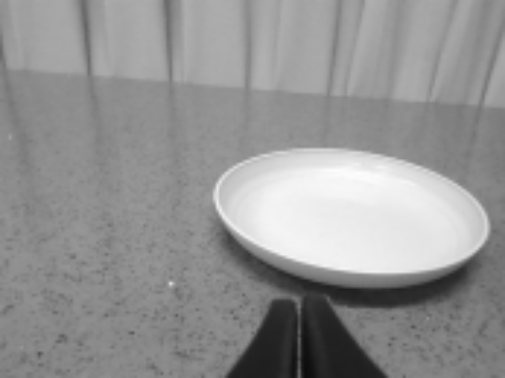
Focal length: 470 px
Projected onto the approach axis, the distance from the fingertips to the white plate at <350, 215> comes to 241 mm.
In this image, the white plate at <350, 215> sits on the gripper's right.
